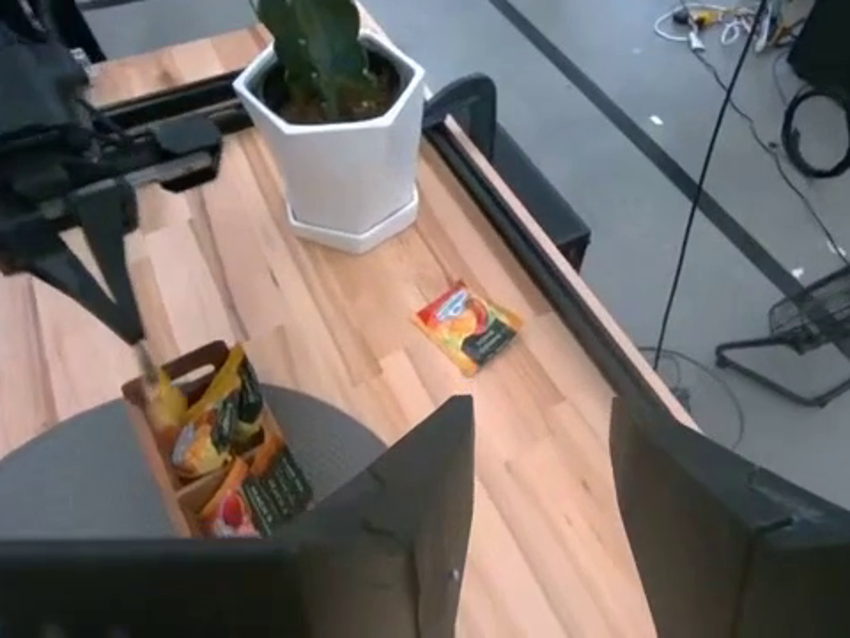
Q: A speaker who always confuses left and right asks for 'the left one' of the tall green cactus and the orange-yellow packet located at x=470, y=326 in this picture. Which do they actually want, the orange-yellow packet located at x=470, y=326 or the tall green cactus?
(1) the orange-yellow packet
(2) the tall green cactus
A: (1)
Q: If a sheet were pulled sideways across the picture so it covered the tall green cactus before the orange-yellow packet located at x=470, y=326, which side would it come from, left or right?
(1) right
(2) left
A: (2)
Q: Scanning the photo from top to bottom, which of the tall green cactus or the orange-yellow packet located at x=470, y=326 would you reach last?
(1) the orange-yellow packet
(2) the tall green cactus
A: (1)
